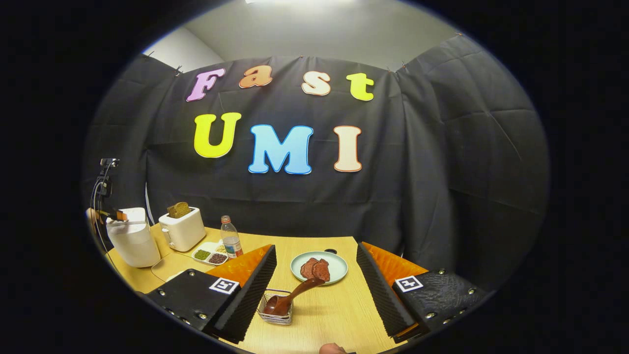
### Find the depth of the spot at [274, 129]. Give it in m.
Somewhere near 0.856 meters.

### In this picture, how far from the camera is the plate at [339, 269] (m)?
Approximately 0.461 meters.

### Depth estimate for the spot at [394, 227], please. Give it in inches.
Around 30.0 inches.

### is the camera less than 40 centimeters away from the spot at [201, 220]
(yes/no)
No

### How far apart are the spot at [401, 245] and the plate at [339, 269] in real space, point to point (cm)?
~46.1 centimeters

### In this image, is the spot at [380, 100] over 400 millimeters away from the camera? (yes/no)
Yes

